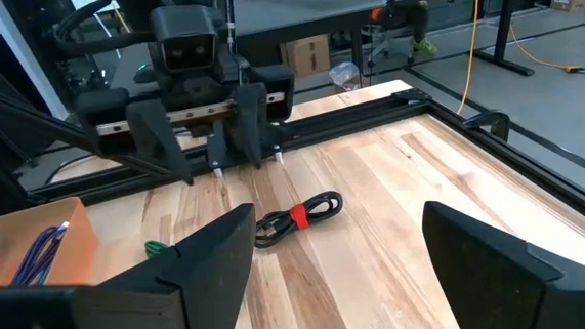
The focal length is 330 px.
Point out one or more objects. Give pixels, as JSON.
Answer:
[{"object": "red tie", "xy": [300, 217]}]

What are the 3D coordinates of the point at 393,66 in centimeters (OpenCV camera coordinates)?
(95.8, -92.7, 307.3)

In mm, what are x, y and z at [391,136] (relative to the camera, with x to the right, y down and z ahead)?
(176, -49, 579)

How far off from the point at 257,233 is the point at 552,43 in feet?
12.273

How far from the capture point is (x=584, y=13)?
137.21 inches

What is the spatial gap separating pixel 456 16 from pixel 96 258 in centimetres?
409.7

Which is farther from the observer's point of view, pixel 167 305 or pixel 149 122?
pixel 149 122

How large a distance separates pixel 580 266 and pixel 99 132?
29.5 cm

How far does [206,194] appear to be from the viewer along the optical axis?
0.529m

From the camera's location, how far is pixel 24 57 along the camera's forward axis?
9.356ft

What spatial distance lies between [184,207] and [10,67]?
322.2 cm

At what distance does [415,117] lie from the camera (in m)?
0.623

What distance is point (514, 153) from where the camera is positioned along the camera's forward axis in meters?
0.472

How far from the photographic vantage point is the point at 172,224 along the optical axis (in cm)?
48.2

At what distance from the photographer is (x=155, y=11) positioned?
0.255m

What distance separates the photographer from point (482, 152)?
50.3 centimetres

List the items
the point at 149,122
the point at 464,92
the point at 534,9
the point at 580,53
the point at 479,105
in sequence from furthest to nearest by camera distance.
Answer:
the point at 534,9, the point at 580,53, the point at 464,92, the point at 479,105, the point at 149,122

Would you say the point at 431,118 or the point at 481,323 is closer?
the point at 481,323
